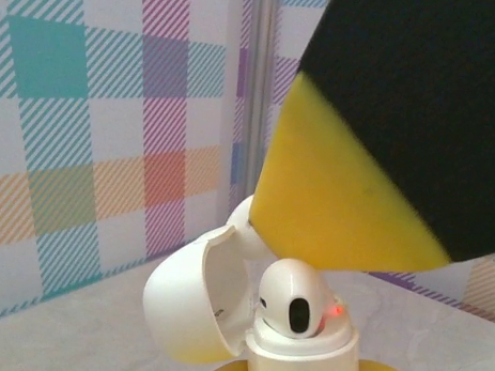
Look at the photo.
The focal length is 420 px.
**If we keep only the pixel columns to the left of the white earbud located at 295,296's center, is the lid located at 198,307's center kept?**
yes

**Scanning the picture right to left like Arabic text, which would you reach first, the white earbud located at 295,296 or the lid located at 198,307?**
the white earbud

